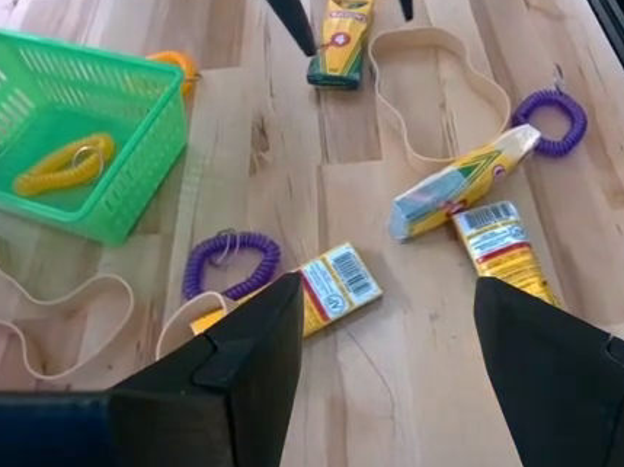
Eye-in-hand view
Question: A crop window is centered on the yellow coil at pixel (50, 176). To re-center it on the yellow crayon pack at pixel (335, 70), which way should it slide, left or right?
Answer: Right.

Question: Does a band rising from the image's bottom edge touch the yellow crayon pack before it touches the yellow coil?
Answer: No.

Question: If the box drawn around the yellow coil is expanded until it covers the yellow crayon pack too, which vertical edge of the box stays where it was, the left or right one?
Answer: Left.

